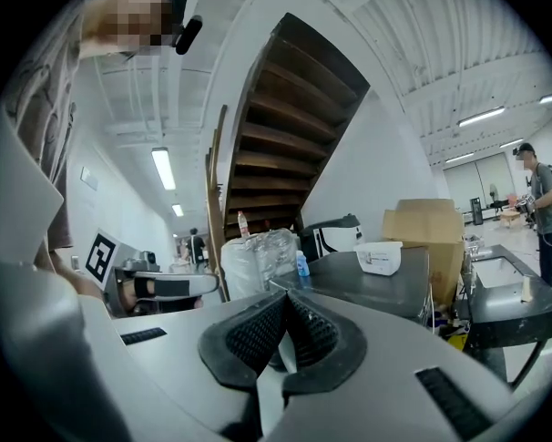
Q: For this image, determine the depth of the surface at column 339, row 146. Answer in feet. Digits only.
A: 5.0
Q: What's the length of the vector from the surface at column 216, row 184 to the surface at column 206, row 145 (feet)? Digits only.
A: 1.8
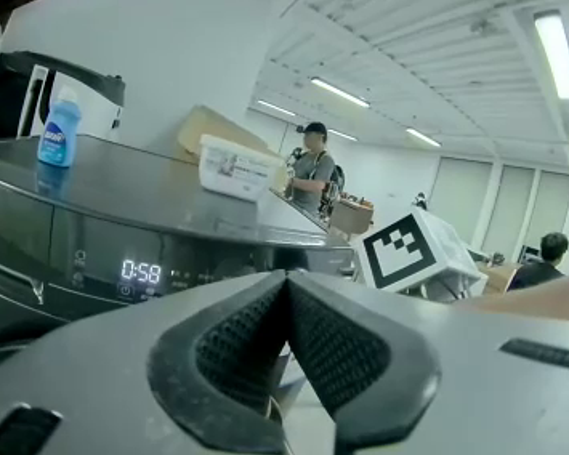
Q: For this image, determine the depth of the surface at column 313, row 225. Answer in feet. Digits only.
A: 1.4
Q: What's the length of the vector from the surface at column 87, row 42 to the surface at column 366, row 24 (feet)? Digits only.
A: 8.2
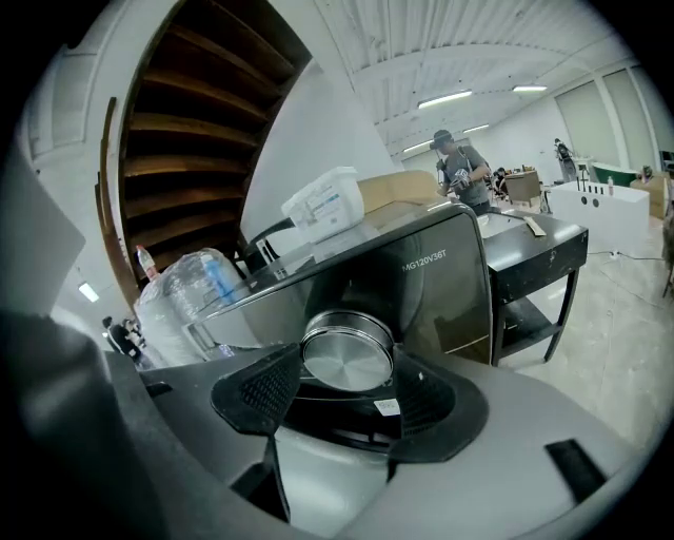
Q: For this image, determine the depth of the surface at column 328, row 303. Answer in feet. Digits only.
A: 0.3
Q: What's the length of the vector from the surface at column 286, row 180 to the surface at column 283, row 363 (feet)? Digits only.
A: 5.6
